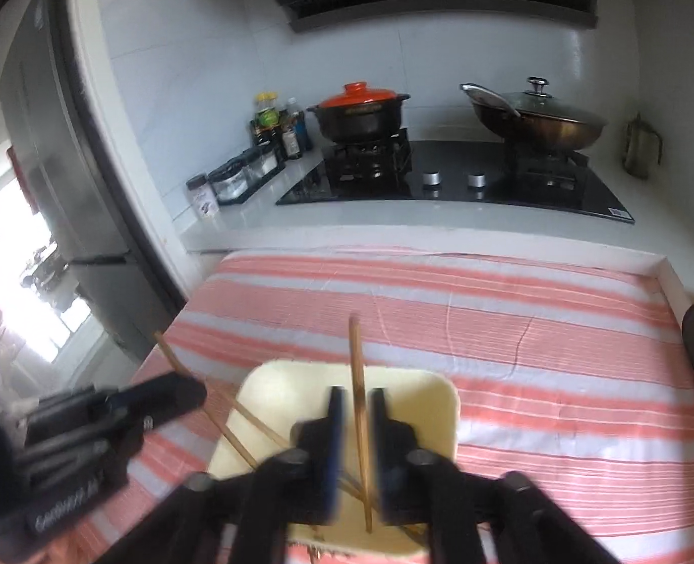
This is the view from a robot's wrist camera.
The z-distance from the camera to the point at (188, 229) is 701 mm.
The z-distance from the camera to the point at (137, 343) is 1257 mm.
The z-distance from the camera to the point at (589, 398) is 248 mm.
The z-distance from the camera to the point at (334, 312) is 439 mm.
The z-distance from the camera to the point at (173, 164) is 638 mm.
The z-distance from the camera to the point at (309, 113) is 943 mm.
